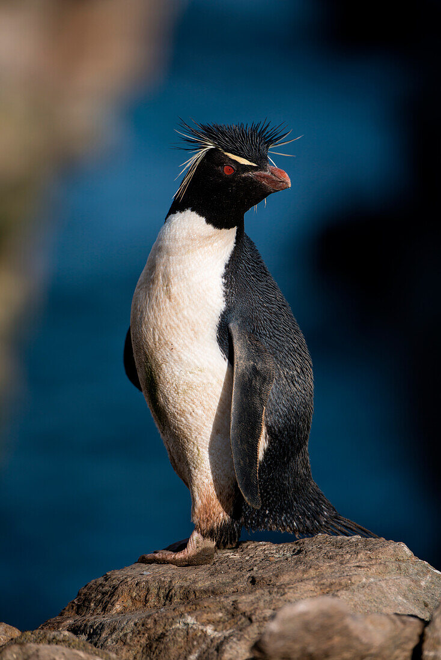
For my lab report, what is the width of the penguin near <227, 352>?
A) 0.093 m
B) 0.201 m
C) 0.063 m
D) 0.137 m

B) 0.201 m

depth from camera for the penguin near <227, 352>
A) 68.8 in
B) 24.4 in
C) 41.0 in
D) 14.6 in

C) 41.0 in

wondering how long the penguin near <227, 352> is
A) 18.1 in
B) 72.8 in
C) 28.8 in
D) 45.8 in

A) 18.1 in

